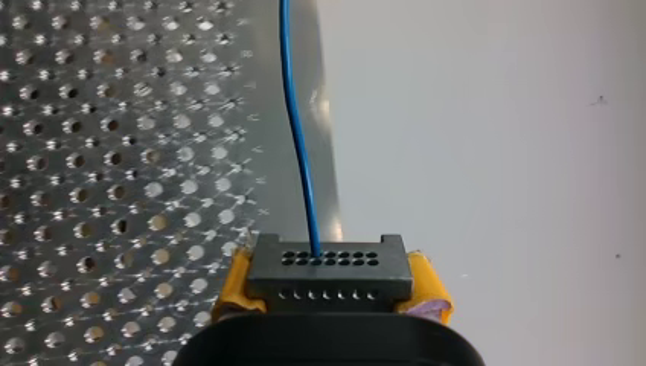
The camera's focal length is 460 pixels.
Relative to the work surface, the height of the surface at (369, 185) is 0 mm.
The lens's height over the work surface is 295 mm.
